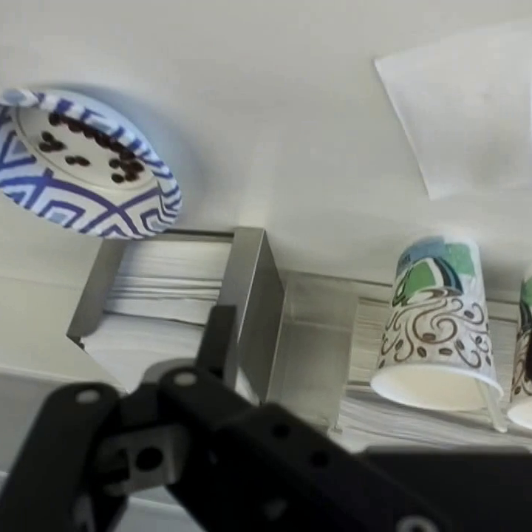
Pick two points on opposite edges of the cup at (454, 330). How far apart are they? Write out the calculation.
Real span ≈ 12.7 cm
Opposite edges: (437, 409), (475, 243)
Span in the image = √((475 − 437)² + (409 − 243)²) = 170 px
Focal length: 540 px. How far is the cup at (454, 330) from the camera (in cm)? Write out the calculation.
Distance from the camera = focal length × real span / span in the image = 540 × 12.7 / 170 = 40.3 cm
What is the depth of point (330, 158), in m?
0.353
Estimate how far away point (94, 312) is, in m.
0.414
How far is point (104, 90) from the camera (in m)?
0.333
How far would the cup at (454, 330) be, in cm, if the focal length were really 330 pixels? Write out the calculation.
Distance from the camera = focal length × real span / span in the image = 330 × 12.7 / 170 = 24.7 cm
